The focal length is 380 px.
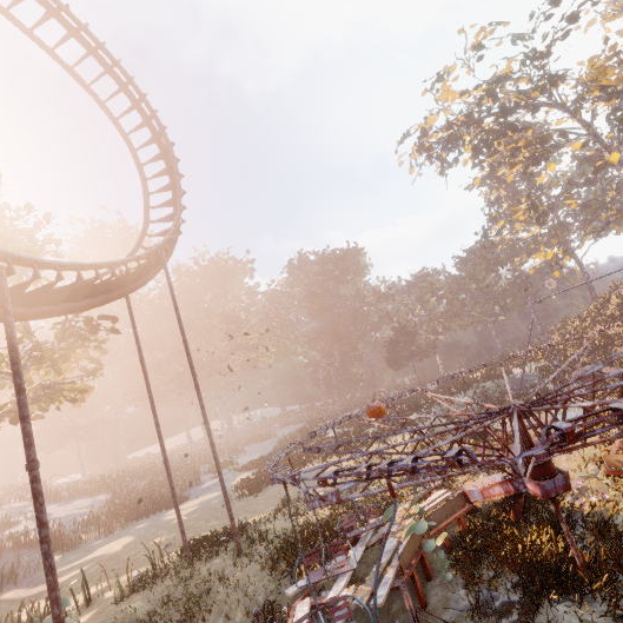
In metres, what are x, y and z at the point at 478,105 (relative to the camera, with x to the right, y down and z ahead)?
(12.62, -15.51, 27.20)

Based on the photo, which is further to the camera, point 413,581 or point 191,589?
point 191,589

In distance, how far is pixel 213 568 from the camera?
512 inches

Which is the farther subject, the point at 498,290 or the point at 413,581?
the point at 498,290

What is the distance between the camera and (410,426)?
77.6ft

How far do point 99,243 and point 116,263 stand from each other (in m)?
57.3

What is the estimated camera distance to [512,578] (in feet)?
25.3

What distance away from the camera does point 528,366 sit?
102ft

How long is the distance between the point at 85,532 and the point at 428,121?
122ft

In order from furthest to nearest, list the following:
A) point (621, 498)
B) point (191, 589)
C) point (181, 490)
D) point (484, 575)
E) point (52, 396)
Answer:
point (181, 490) → point (52, 396) → point (191, 589) → point (621, 498) → point (484, 575)

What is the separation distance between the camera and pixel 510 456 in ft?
23.7

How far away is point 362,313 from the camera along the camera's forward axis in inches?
2468

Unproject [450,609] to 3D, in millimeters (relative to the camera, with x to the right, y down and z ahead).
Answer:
(2957, 6259, 7912)

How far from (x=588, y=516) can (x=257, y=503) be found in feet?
51.5

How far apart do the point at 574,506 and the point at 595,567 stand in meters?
2.83

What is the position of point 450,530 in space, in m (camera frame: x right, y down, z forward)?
(4.01, 6.24, 10.68)

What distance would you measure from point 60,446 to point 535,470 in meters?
64.2

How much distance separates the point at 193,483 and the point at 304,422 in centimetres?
2766

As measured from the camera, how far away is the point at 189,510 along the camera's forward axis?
2421 cm

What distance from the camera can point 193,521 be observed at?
20.8 m

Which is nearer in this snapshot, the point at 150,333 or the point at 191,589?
the point at 191,589

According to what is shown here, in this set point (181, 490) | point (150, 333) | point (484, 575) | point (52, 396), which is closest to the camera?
point (484, 575)

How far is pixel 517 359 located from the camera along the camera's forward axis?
36473 millimetres
